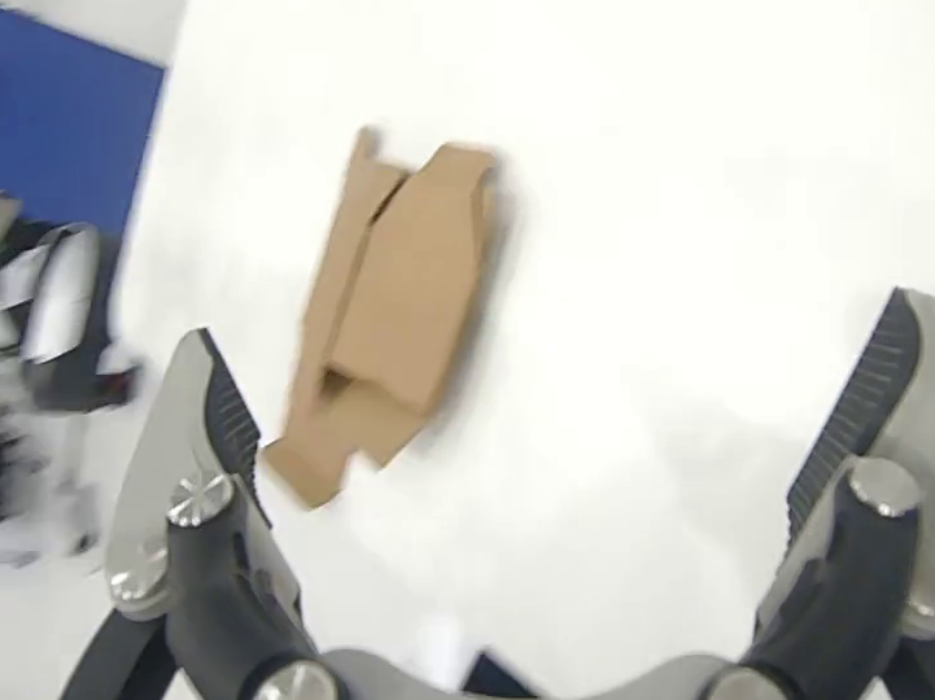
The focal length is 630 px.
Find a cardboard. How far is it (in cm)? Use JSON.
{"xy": [400, 272], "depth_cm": 34.8}
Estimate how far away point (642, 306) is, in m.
0.258
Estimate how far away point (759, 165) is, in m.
0.237
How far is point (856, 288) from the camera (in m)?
0.207
